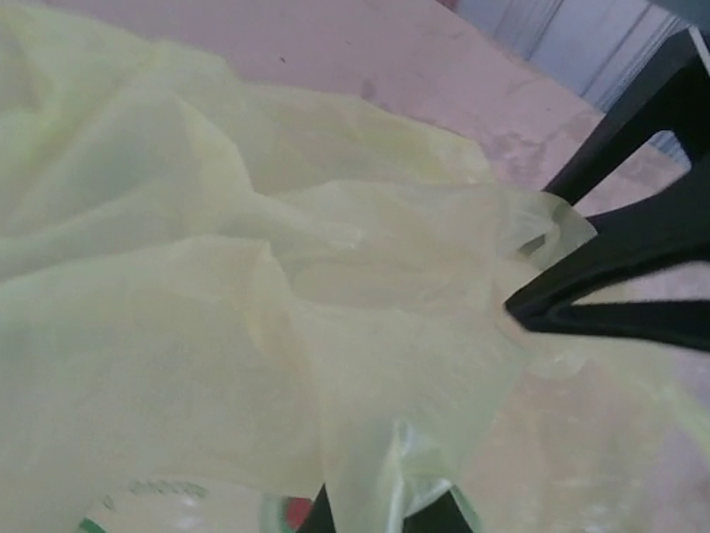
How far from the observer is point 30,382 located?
29.8 cm

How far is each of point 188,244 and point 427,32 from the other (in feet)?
1.058

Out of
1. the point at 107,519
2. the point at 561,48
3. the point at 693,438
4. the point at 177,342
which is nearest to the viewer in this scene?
the point at 107,519

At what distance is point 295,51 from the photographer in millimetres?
467

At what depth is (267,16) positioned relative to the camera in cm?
48.1

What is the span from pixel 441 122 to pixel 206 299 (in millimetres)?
253

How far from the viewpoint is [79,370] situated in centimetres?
30.4

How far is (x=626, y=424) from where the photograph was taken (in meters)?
0.365

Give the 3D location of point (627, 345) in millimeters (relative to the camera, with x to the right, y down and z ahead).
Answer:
(201, 58, 395)

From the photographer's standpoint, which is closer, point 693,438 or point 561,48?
point 693,438

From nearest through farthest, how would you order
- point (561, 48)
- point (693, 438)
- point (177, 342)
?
point (177, 342) → point (693, 438) → point (561, 48)

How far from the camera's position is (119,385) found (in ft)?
0.993

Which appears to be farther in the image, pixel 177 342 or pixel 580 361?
pixel 580 361

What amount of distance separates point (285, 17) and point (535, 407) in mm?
386

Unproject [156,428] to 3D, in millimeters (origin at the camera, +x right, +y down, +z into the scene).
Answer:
(-105, 85, 295)

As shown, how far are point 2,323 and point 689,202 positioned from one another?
0.333 m

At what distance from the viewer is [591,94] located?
1.890 feet

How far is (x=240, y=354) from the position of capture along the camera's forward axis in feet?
1.028

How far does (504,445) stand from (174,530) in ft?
0.633

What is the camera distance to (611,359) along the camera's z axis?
0.386 metres

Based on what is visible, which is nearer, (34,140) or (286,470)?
(286,470)

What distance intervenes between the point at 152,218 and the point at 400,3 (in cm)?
34.0

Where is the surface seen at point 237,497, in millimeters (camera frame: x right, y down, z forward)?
(-61, 120, 290)
